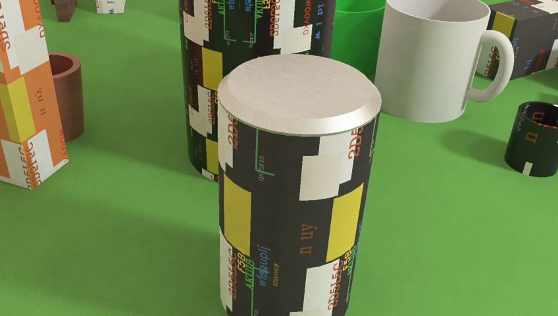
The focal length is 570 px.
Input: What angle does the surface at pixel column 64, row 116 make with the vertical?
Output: 6°.
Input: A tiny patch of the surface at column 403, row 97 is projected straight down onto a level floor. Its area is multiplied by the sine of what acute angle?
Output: 1°.
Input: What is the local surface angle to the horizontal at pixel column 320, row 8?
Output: 89°.
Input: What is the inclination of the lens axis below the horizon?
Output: 33°.
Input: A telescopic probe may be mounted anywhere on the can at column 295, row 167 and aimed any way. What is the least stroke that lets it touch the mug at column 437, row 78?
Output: 0.18 m.
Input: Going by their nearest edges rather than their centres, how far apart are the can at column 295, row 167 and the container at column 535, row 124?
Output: 0.17 m.
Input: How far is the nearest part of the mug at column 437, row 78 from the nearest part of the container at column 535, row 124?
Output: 0.03 m.
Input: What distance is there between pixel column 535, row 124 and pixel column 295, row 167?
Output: 0.24 m.
